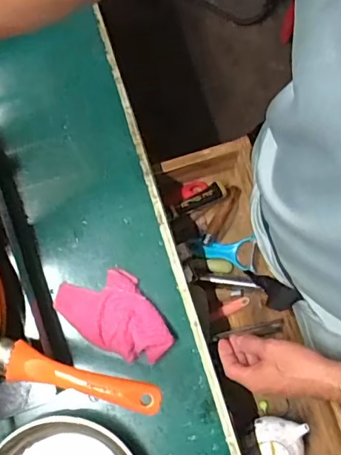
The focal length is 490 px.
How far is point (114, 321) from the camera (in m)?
0.623
